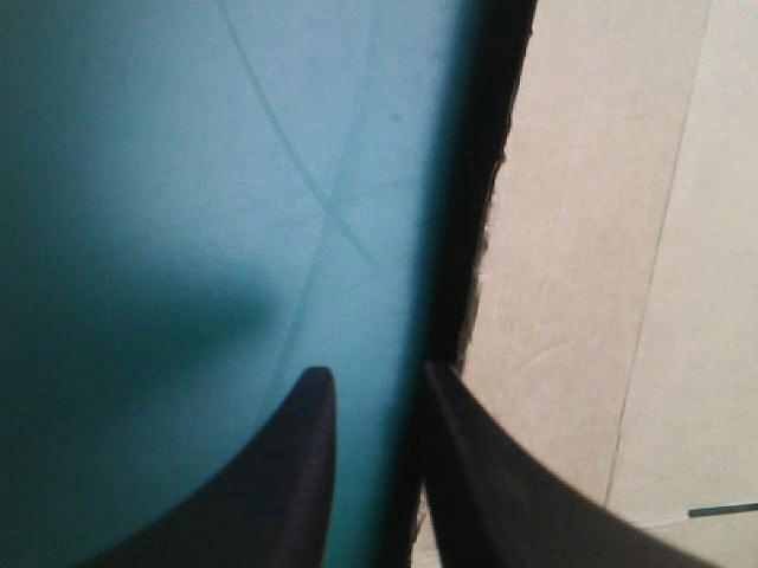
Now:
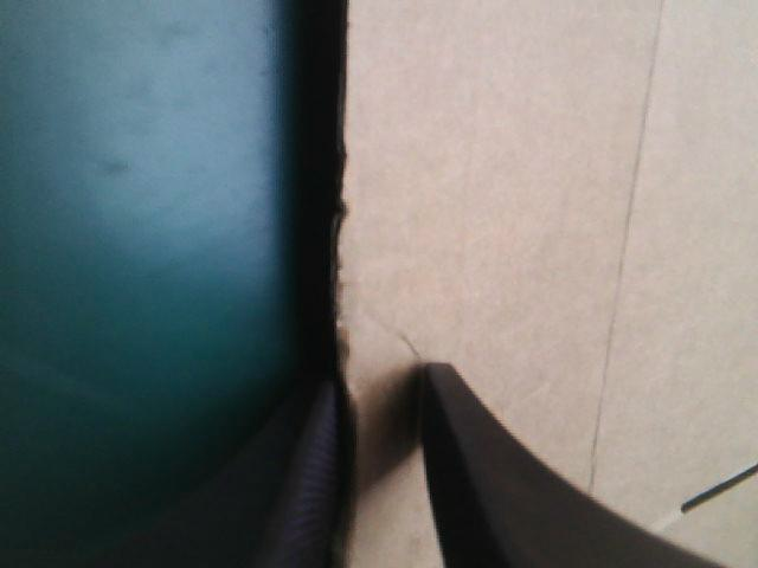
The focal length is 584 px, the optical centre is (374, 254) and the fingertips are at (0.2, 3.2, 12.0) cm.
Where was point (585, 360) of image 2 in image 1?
[622, 336]
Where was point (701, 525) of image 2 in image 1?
[705, 539]
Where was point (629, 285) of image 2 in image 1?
[656, 293]
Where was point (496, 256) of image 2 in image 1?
[577, 226]
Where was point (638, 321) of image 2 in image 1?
[661, 325]
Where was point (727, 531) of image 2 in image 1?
[728, 557]
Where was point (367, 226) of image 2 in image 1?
[512, 173]
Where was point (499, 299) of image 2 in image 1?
[574, 258]
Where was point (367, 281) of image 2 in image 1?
[505, 207]
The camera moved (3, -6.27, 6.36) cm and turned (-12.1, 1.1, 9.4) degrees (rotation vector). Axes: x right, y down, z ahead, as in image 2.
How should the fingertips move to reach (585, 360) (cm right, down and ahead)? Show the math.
Same point in image 1: (622, 336)
Lens distortion: small
Corrected for the turn = (622, 336) rotated by (12.1, -1.1, -9.4) degrees = (609, 172)
Disparity in y = 172 - 360 = -188 px
Pixels from centre = 172 - 254 = -82 px
Depth = (focal length · move down - pixels from centre · move ahead) / disparity = (584 · (-6.27) - (-82) · 6.36) / (-188) = (-3661.68 - (-521.52)) / (-188) = -3140.16 / (-188) = 16.7 cm
Right of the camera = (x - centre x) · depth / focal length = (585 - 374) · 16.7 / 584 = 6.0 cm
Down from the camera = (y - centre y) · depth / focal length = (360 - 254) · 16.7 / 584 = 3.0 cm
From the fingertips = (right, down, depth) - fingertips = (6.0, 3.0, 16.7) - (0.2, 3.2, 12.0) = (5.8, -0.2, 4.7) cm
Would closing now pinch that exact spot? no
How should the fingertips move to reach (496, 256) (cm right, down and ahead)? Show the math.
Same point in image 1: (577, 226)
Lens distortion: small
Corrected for the turn = (577, 226) rotated by (12.1, -1.1, -9.4) degrees = (554, 67)
Disparity in y = 67 - 256 = -189 px
Pixels from centre = 67 - 254 = -187 px
Depth = (focal length · move down - pixels from centre · move ahead) / disparity = (584 · (-6.27) - (-187) · 6.36) / (-189) = (-3661.68 - (-1189.32)) / (-189) = -2472.36 / (-189) = 13.1 cm
Right of the camera = (x - centre x) · depth / focal length = (496 - 374) · 13.1 / 584 = 2.7 cm
Down from the camera = (y - centre y) · depth / focal length = (256 - 254) · 13.1 / 584 = 0.0 cm
From the fingertips = (right, down, depth) - fingertips = (2.7, 0.0, 13.1) - (0.2, 3.2, 12.0) = (2.5, -3.2, 1.1) cm
Would closing now pinch that exact spot? no
